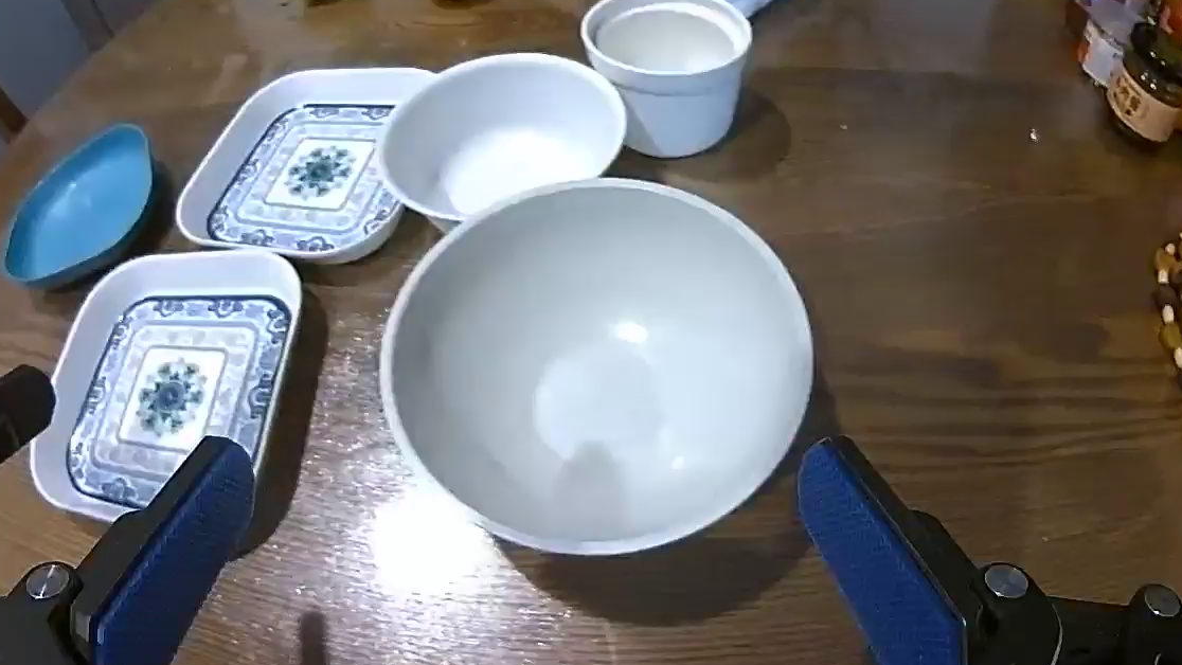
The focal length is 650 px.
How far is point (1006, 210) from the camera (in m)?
0.282
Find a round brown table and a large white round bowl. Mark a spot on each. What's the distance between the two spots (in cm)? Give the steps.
Round brown table: pixel (906, 270), depth ≈ 27.1 cm
Large white round bowl: pixel (595, 365), depth ≈ 25.8 cm
Offset across the image ≈ 15.5 cm
Depth offset = 27.1 - 25.8 = 1.3 cm
Distance = √(offset across the image² + depth offset²) = √(15.5² + 1.3²) = 15.6 cm
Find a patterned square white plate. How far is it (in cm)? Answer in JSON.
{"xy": [169, 381], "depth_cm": 28.4}
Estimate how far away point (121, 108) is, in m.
0.472
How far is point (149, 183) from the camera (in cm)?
35.2
